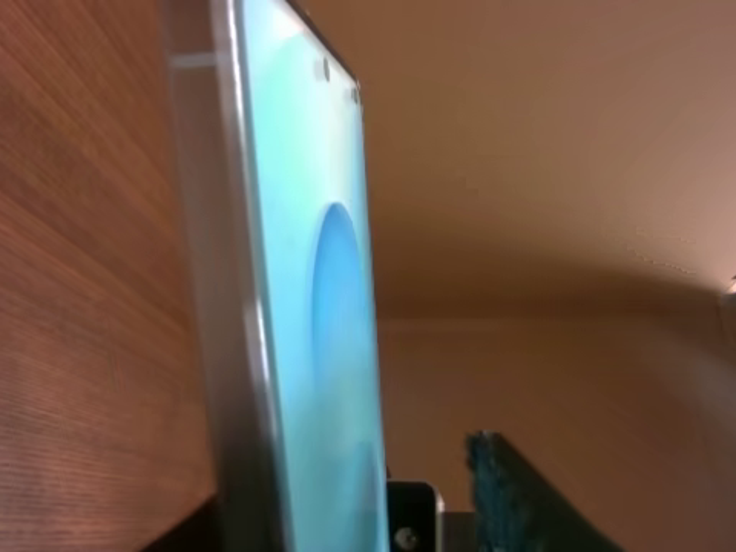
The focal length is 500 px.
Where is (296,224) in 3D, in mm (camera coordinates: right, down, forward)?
(-10, -8, 74)

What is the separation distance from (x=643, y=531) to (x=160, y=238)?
33.08 inches

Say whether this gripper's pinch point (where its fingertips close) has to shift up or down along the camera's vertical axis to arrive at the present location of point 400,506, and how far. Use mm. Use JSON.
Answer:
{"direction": "down", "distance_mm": 56}

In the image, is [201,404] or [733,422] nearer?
[201,404]

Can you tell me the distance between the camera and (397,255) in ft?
2.495

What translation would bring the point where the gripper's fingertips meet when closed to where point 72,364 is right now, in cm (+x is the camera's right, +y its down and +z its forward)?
(-17.1, 1.6, 19.5)

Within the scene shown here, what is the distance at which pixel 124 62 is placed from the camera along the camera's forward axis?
34.4cm

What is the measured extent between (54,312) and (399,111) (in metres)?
0.359

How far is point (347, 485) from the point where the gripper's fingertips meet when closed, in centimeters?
1.2

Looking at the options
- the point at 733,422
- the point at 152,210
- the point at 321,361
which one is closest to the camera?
the point at 321,361

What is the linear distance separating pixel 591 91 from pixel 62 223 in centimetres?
46.5

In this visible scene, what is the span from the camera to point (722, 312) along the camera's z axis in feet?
2.925

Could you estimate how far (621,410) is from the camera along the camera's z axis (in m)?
0.850

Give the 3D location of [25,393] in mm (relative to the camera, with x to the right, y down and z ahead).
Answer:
(-170, 58, 258)

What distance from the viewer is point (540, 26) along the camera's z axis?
0.416 m

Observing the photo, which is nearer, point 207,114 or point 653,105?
point 207,114

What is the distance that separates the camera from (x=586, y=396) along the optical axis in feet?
2.847

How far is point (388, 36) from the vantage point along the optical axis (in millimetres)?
426

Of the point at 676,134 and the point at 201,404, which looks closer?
the point at 201,404

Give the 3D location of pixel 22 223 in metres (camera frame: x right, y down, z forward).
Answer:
(-0.173, -0.027, 0.260)

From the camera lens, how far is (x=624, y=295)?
0.883m

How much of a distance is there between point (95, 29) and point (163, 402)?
25.2 cm

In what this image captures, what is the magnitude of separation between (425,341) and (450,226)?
31.8 centimetres

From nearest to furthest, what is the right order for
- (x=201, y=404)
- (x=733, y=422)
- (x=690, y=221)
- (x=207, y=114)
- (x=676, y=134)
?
(x=207, y=114), (x=201, y=404), (x=676, y=134), (x=690, y=221), (x=733, y=422)

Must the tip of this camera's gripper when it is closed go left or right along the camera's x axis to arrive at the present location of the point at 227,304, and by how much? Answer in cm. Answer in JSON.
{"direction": "left", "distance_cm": 2.2}

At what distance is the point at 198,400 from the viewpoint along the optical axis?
1.392 ft

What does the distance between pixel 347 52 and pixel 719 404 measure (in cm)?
85.9
